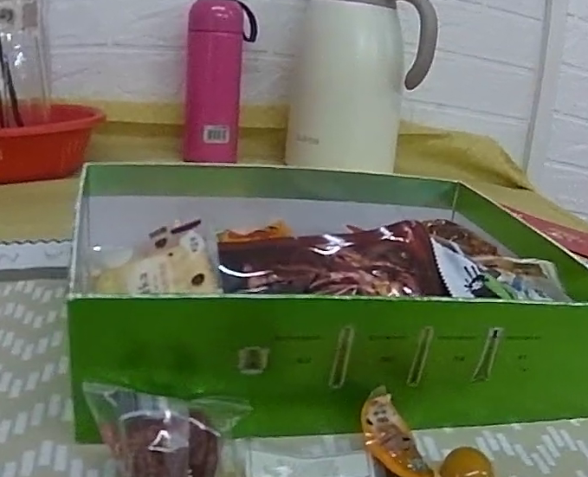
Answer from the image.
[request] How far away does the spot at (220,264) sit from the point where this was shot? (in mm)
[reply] roughly 320 millimetres
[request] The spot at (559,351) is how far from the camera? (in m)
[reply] roughly 0.302 metres
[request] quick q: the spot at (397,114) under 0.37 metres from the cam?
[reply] no
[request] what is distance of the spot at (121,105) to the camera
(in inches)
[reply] roughly 30.4 inches
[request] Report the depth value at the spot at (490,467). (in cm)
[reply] roughly 25.4 centimetres
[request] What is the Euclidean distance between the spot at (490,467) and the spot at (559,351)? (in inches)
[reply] roughly 3.2 inches
